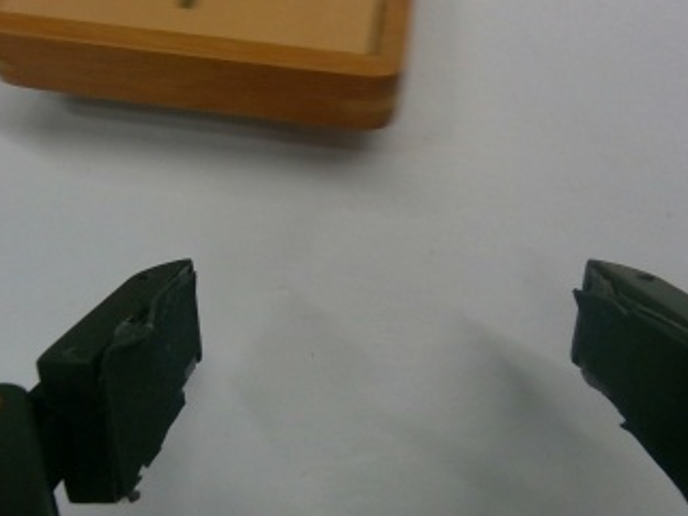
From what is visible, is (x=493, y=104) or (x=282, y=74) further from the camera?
(x=493, y=104)

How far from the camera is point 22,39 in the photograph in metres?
0.124

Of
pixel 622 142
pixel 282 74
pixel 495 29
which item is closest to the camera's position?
pixel 282 74

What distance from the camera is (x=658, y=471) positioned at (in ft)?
0.344

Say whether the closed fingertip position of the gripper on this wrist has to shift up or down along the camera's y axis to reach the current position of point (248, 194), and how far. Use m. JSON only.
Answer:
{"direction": "up", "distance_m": 0.025}

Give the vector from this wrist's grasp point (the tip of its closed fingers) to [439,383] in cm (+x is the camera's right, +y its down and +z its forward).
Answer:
(1.4, 2.4, 0.1)

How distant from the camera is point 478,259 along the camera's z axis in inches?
5.13

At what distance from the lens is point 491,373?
0.378 ft

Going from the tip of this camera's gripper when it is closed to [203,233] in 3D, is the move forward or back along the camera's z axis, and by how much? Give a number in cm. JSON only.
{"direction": "forward", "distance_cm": 2.0}

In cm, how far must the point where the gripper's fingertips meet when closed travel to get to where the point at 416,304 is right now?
1.6

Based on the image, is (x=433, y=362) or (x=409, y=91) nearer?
(x=433, y=362)

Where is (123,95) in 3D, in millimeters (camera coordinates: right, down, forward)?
(-66, -48, 138)

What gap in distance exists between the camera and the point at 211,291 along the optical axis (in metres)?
0.124

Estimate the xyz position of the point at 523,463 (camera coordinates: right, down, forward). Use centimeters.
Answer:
(4.1, 4.7, 10.5)

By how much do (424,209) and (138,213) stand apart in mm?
83

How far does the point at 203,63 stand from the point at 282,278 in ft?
0.205

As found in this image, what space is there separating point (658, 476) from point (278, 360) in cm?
9.1

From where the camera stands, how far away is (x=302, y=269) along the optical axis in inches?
5.03

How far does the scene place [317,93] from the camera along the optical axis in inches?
5.21

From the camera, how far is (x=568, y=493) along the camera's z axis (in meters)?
0.103

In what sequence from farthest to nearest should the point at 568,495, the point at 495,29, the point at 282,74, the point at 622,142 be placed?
1. the point at 495,29
2. the point at 622,142
3. the point at 282,74
4. the point at 568,495

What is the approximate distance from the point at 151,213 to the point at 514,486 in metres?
0.118

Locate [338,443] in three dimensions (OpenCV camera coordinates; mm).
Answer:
(-1, 42, 107)

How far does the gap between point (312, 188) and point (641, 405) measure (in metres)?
0.099

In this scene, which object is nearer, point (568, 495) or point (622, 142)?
point (568, 495)

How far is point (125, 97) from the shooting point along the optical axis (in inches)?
5.47

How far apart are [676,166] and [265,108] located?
0.130m
